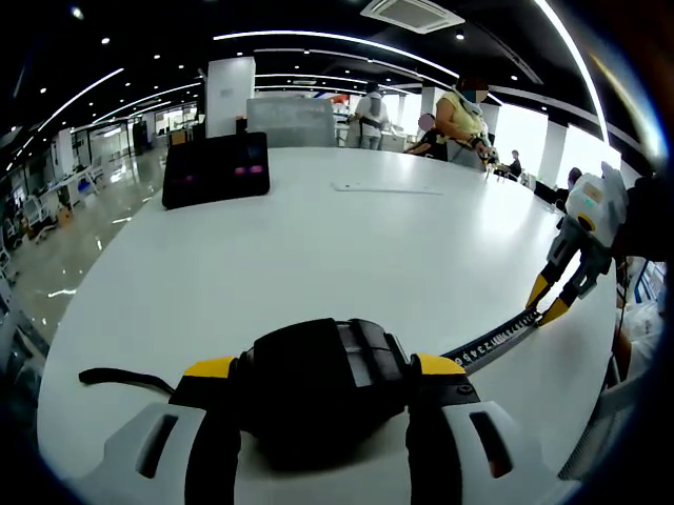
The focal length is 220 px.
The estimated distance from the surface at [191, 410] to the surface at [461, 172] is 4.2 ft.
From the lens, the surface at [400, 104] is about 17.5 ft away.
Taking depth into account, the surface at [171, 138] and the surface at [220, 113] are 4.9 ft apart.
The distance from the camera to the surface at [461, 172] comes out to 3.2 ft.
